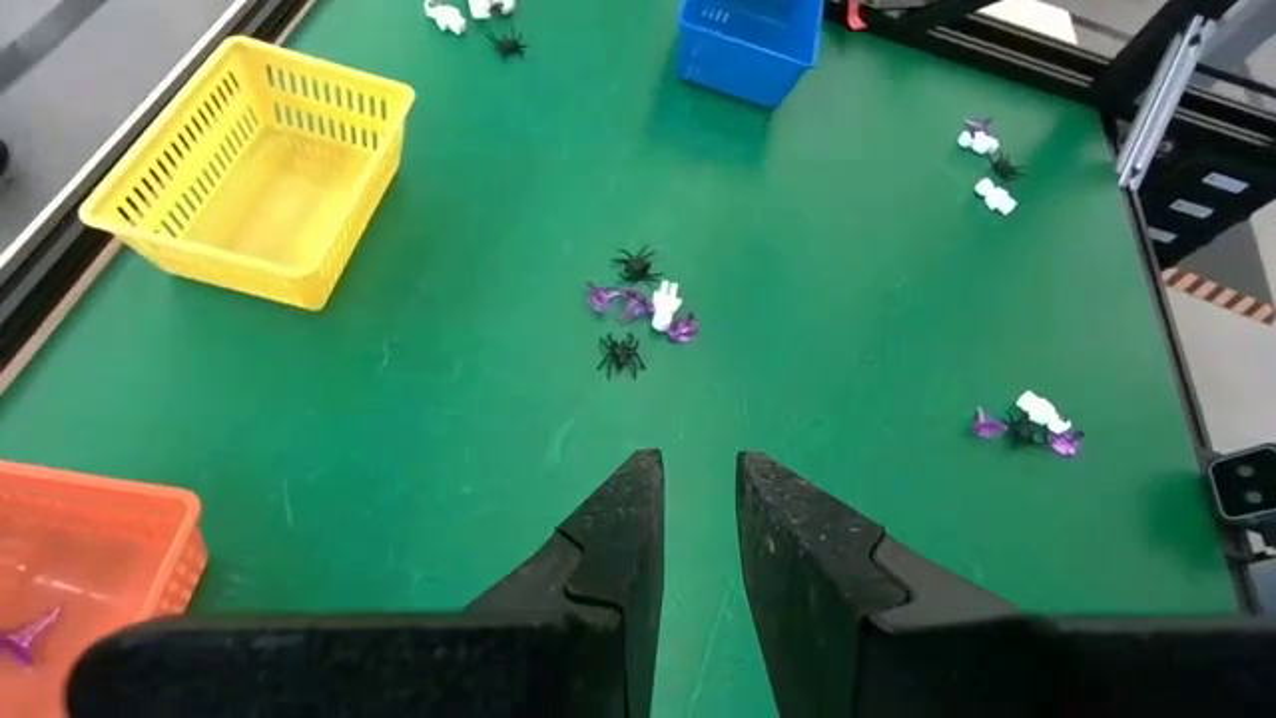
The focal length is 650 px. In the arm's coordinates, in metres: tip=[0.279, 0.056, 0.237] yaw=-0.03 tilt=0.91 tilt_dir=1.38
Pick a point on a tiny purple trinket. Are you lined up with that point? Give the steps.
Tiny purple trinket: at (684, 328)
Going straight down, the gripper lands at: (568, 658)
Offset right in the image: about 0.063 m
Offset up in the image: about 0.196 m
Image right, in the arm's axes = (cos(yaw), sin(yaw)) = (cos(-0.03), sin(-0.03)) = (1.000, -0.030)
Image up, in the arm's axes = (-sin(yaw), cos(yaw)) = (0.030, 1.000)
Move = offset right * image right + offset up * image up = 0.063 * (1.000, -0.030) + 0.196 * (0.030, 1.000) = (0.069, 0.194) m
New position = tip + move = (0.279, 0.056) + (0.069, 0.194) = (0.348, 0.250) m
Distance to move = sqrt(0.069^2 + 0.194^2) = 0.206 m
Lined up (within 0.02 m)? 0.206 >= 0.02, so no
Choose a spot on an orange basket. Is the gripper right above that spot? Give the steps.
Orange basket: at (104, 555)
Going straight down, the gripper lands at: (568, 658)
Offset right in the image: about -0.213 m
Offset up in the image: about 0.037 m
Image right, in the arm's axes = (cos(yaw), sin(yaw)) = (cos(-0.03), sin(-0.03)) = (1.000, -0.030)
Image up, in the arm's axes = (-sin(yaw), cos(yaw)) = (0.030, 1.000)
Move = offset right * image right + offset up * image up = -0.213 * (1.000, -0.030) + 0.037 * (0.030, 1.000) = (-0.212, 0.043) m
New position = tip + move = (0.279, 0.056) + (-0.212, 0.043) = (0.067, 0.099) m
Distance to move = sqrt((-0.212)^2 + 0.043^2) = 0.216 m
Lined up (within 0.02 m)? 0.216 >= 0.02, so no
